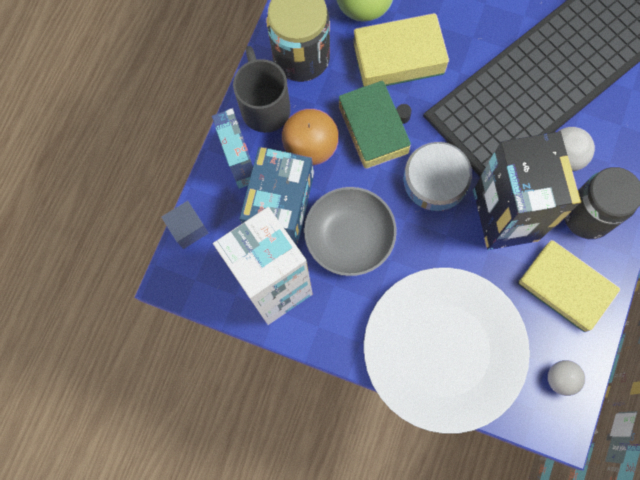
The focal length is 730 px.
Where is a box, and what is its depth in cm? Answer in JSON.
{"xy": [525, 190], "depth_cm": 78.3}
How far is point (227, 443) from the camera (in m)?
1.64
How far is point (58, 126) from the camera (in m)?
1.84
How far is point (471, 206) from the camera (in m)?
0.96
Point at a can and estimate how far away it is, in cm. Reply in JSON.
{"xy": [437, 176], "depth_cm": 93.2}
